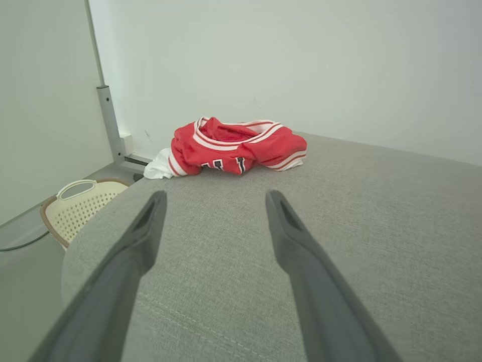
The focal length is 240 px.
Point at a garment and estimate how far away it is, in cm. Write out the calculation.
Pixel: (229, 147)
Opposite edges: (170, 148), (305, 141)
Size in pixels = √((305 - 170)² + (148 - 141)²) = 135 px
Actual size ≈ 20.7 cm
Depth = focal length × actual size / size in pixels = 240 × 20.7 / 135 = 36.8 cm
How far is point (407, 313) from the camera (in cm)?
19.9
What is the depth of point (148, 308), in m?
0.222
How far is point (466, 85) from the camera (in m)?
0.500
